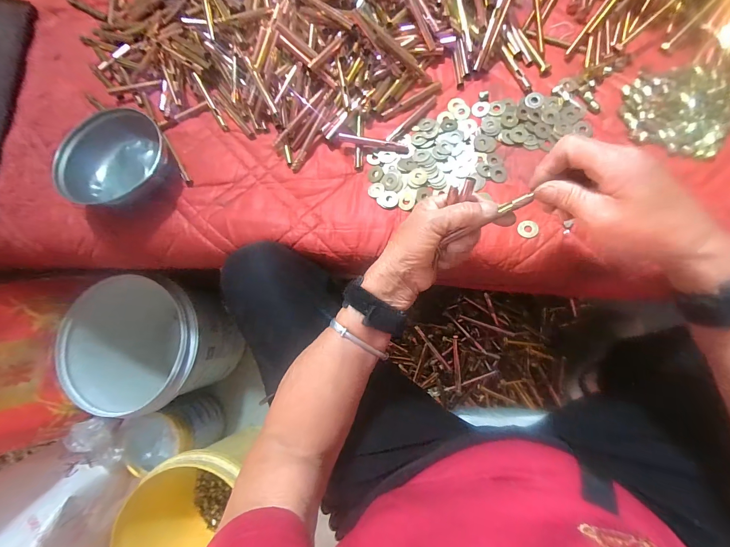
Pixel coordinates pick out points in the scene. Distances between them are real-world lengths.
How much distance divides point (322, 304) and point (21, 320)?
0.682 metres

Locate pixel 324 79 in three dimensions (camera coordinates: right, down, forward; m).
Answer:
(-0.052, -0.245, 0.397)

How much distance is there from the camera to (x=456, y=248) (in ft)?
0.986

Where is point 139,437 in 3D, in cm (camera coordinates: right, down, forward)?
(-49.6, 36.2, 69.3)

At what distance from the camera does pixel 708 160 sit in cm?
35.8

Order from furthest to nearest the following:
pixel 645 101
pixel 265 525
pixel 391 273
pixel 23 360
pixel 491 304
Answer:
pixel 23 360, pixel 491 304, pixel 645 101, pixel 391 273, pixel 265 525

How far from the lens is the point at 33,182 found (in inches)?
17.30

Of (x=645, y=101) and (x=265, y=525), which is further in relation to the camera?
(x=645, y=101)

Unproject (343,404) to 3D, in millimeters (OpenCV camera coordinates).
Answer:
(-21, 127, 305)

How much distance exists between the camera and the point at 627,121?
37.7cm

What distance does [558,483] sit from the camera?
280mm

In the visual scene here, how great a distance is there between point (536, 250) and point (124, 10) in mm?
705

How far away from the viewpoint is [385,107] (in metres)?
0.417

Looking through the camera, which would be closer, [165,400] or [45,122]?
[45,122]

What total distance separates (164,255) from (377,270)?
1.043ft

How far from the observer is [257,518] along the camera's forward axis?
230 mm

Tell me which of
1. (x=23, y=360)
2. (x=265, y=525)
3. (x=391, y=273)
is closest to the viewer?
(x=265, y=525)

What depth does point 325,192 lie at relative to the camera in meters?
0.410

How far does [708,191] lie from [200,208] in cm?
60.4

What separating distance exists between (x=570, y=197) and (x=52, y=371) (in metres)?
0.902

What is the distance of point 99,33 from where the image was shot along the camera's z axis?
49.3cm

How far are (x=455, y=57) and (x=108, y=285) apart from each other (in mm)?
847
